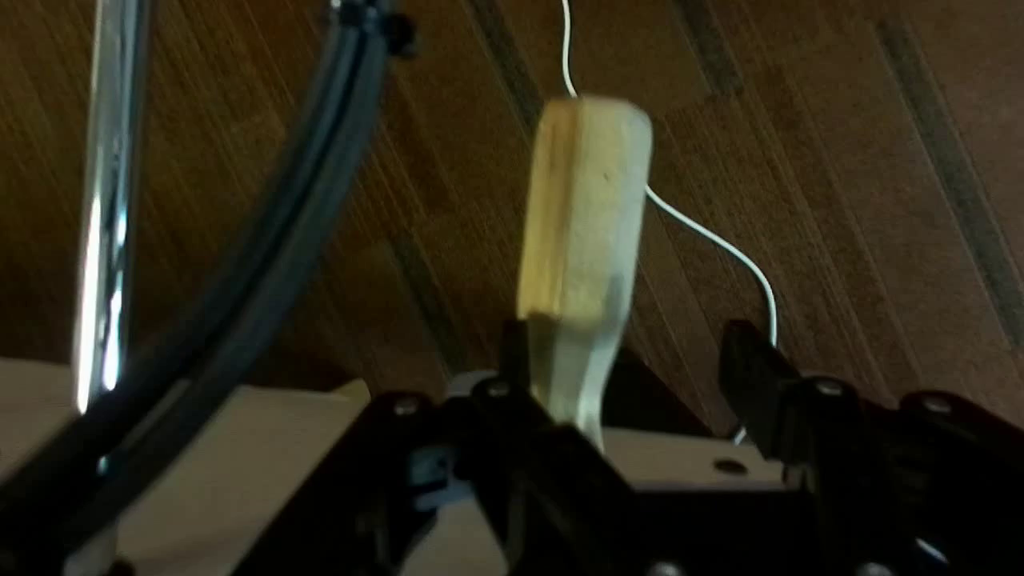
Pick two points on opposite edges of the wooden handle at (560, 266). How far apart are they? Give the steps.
Real span ≈ 3.5 cm
Endpoints: (521, 262), (633, 276)
Apparent span = sqrt((633 - 521)^2 + (276 - 262)^2) = 113 px
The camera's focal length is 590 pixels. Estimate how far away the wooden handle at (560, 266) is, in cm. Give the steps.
Depth = focal length * real span / apparent span = 590 * 3.5 / 113 = 18.3 cm
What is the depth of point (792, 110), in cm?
101.6
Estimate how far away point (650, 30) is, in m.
1.013
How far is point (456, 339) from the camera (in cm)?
105.1
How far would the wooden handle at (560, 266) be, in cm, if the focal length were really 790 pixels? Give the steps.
Depth = focal length * real span / apparent span = 790 * 3.5 / 113 = 24.5 cm
